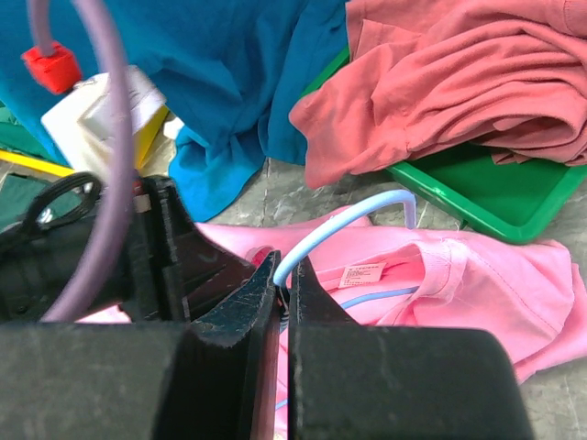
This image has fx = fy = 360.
(1) How far into the scene is the point at (558, 32), counting from the camera?
Solution: Roughly 21.6 centimetres.
(2) Please tell me the depth of the point at (508, 242) as seen from the camera.
Solution: Roughly 26.0 centimetres.
(3) Length of the straight line joining the point at (545, 221) and the point at (194, 75)?
Solution: Roughly 31.0 centimetres.
(4) Need depth of the point at (542, 70) from the camera.
Solution: Roughly 22.8 centimetres.
(5) Give me the direct distance from the point at (526, 126) to the point at (558, 32).
Solution: Roughly 5.9 centimetres.
(6) Okay, how far behind the point at (526, 126) does the point at (194, 75) sit?
Solution: Roughly 7.9 centimetres.
